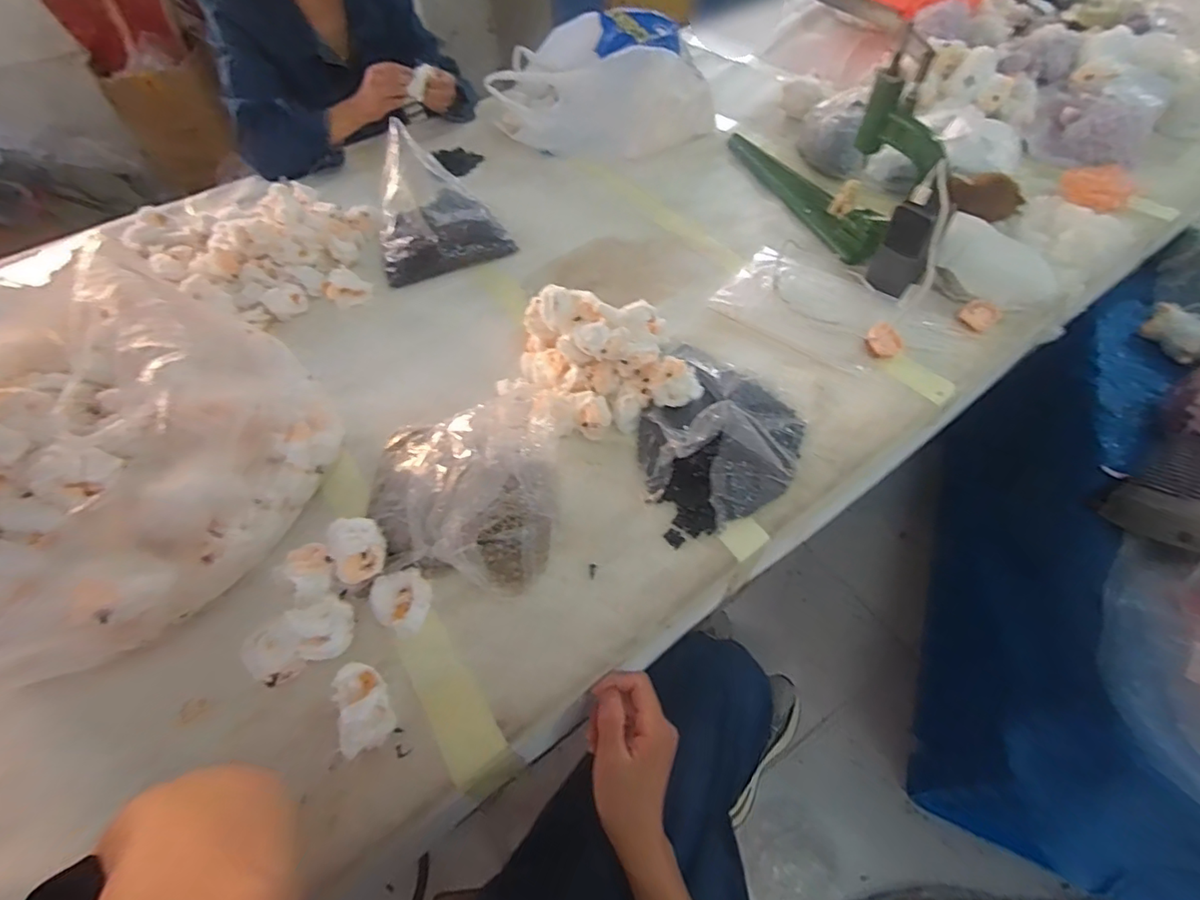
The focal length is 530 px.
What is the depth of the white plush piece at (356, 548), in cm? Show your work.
Opposite edges: (354, 517), (354, 586)
Actual span: about 6.4 cm
Span in pixels = 586 - 517 = 69 px
Depth = focal length * actual span / span in pixels = 530 * 6.4 / 69 = 49.2 cm
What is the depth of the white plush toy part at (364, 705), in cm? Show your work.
Opposite edges: (358, 662), (370, 750)
Actual span: about 7.2 cm
Span in pixels = sqrt((370 - 358)^2 + (750 - 662)^2) = 89 px
Depth = focal length * actual span / span in pixels = 530 * 7.2 / 89 = 42.9 cm
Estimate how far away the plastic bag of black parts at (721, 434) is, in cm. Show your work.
Opposite edges: (751, 377), (670, 546)
Actual span: about 19.7 cm
Span in pixels = sqrt((751 - 670)^2 + (546 - 377)^2) = 187 px
Depth = focal length * actual span / span in pixels = 530 * 19.7 / 187 = 55.8 cm
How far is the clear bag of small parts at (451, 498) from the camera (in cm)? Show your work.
Opposite edges: (516, 382), (516, 591)
Actual span: about 21.3 cm
Span in pixels = 591 - 382 = 209 px
Depth = focal length * actual span / span in pixels = 530 * 21.3 / 209 = 54.0 cm
